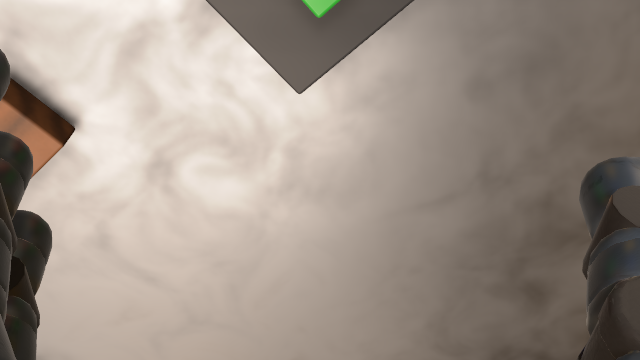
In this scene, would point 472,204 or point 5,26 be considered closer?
point 5,26

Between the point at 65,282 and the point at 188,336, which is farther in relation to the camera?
the point at 188,336

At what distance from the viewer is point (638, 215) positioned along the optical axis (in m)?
0.112

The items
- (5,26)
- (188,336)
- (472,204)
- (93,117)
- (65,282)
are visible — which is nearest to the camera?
(5,26)

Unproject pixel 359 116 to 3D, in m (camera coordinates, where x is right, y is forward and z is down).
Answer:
(0.024, 0.332, -0.038)

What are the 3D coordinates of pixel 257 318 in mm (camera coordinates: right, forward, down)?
(-48, 425, 106)

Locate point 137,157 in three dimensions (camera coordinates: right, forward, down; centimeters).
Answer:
(-11.3, 34.4, -1.4)

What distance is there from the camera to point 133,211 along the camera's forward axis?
1.203ft

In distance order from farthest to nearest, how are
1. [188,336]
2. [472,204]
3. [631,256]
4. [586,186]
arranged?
[188,336], [472,204], [586,186], [631,256]

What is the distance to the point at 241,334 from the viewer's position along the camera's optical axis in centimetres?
43.5

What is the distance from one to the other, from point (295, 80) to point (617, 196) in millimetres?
198

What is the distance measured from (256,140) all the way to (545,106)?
174 mm

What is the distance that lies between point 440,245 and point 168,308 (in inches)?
8.12

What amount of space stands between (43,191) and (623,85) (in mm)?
361

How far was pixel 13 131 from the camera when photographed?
307mm

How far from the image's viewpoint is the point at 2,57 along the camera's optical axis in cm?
11.6

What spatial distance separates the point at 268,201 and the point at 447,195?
0.386 ft

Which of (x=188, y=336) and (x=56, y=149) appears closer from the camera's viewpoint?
(x=56, y=149)

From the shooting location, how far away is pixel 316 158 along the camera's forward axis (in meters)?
0.347

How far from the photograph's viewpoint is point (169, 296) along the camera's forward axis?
0.410 meters

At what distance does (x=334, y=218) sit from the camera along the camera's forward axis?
37.4cm

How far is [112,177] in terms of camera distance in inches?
13.84

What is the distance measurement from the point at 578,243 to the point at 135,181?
30.5 cm
